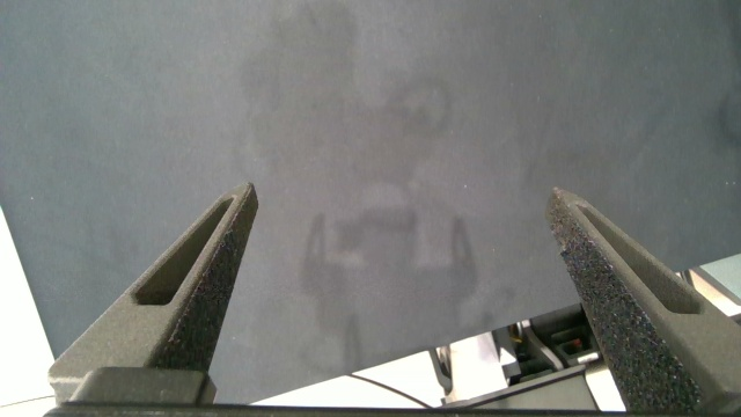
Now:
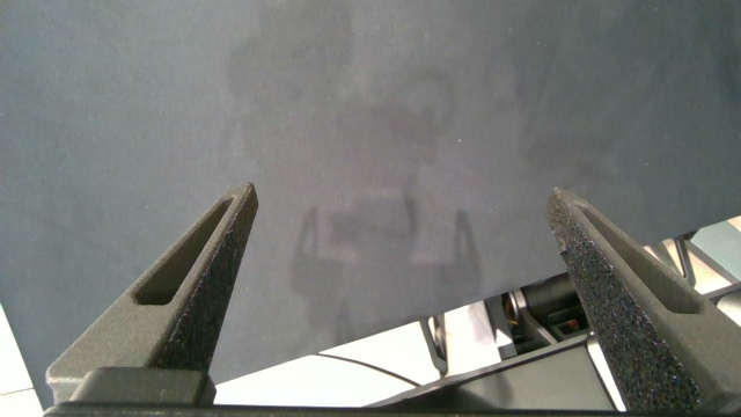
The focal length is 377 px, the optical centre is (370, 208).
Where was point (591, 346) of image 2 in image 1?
[588, 376]
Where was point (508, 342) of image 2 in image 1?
[512, 360]
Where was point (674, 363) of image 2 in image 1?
on the gripper
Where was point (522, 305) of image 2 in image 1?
[526, 324]
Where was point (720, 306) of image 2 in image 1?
hidden
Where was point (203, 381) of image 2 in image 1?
on the gripper
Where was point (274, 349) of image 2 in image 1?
[292, 375]
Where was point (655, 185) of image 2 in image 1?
[647, 229]
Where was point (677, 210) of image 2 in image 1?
[668, 252]
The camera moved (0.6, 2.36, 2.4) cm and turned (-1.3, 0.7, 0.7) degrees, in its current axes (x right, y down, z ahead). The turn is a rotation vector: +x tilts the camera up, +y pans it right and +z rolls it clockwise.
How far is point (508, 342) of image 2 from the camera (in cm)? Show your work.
Match in image 1: (512, 360)
Lens distortion: small
With the camera's turn undone = (512, 360) rotated by (1.3, -0.7, -0.7) degrees = (507, 348)
Shift in y = 348 - 342 = 6 px, too small to triangulate
Depth ≈ 81.3 cm
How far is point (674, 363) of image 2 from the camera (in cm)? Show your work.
Match in image 1: it moves with the camera, so can't triangulate
Depth ≈ 7.0 cm
